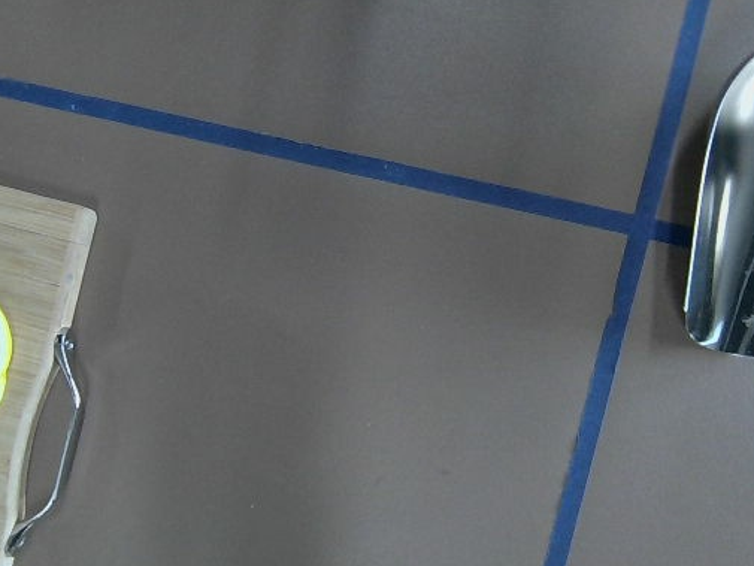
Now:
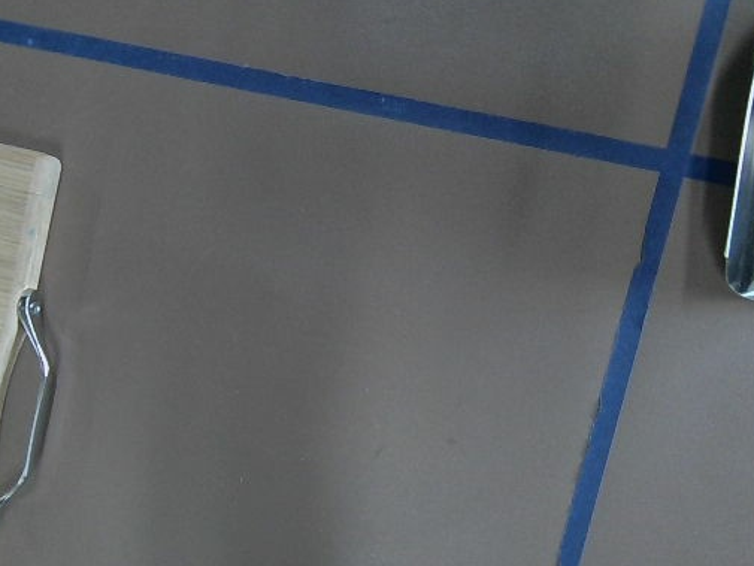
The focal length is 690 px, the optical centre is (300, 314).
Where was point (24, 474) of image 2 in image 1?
[53, 497]
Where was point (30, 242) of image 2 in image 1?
[68, 285]
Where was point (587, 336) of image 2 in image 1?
[566, 378]
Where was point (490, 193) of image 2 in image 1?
[479, 250]
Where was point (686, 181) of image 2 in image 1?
[651, 243]
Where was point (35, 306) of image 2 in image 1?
[69, 343]
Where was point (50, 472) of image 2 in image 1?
[75, 496]
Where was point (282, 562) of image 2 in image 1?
out of view
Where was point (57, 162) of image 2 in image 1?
[93, 214]
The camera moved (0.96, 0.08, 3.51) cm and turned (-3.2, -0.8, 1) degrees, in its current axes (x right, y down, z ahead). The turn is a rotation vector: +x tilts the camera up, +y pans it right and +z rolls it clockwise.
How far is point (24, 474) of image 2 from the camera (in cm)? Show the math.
Match in image 1: (53, 497)
Lens distortion: small
Corrected for the turn = (53, 497) rotated by (3.2, 0.8, -1) degrees = (70, 460)
Parallax in x = 70 - 24 = 46 px
Pixels from centre = 70 - 300 = -230 px
Depth = (focal length * move right - pixels from centre * move ahead) / parallax = (690 * 0.96 - (-230) * 3.51) / 46 = (662.4 - (-807.3)) / 46 = 1469.7 / 46 = 31.9 cm
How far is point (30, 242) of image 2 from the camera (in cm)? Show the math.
Match in image 1: (68, 285)
Lens distortion: small
Corrected for the turn = (68, 285) rotated by (3.2, 0.8, -1) degrees = (77, 250)
Parallax in x = 77 - 30 = 47 px
Pixels from centre = 77 - 300 = -223 px
Depth = (focal length * move right - pixels from centre * move ahead) / parallax = (690 * 0.96 - (-223) * 3.51) / 47 = (662.4 - (-782.73)) / 47 = 1445.13 / 47 = 30.7 cm
